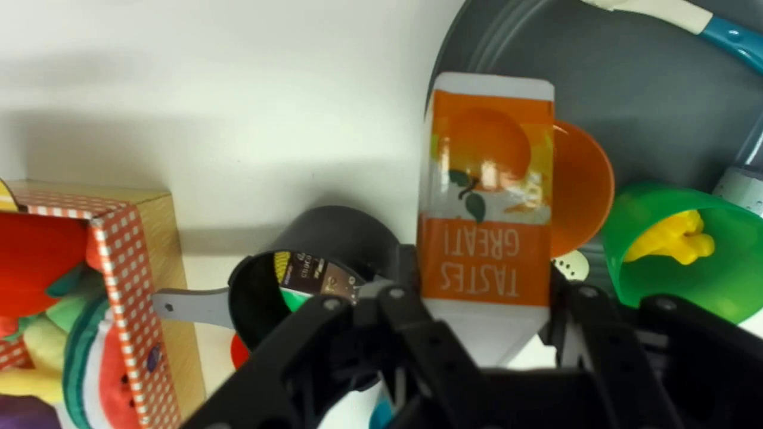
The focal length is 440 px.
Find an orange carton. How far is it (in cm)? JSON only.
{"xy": [483, 240], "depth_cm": 13.9}
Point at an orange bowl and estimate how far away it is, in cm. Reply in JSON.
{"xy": [584, 176], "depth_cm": 21.9}
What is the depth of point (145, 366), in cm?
33.0
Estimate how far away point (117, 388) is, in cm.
32.4
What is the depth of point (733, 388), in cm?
9.8
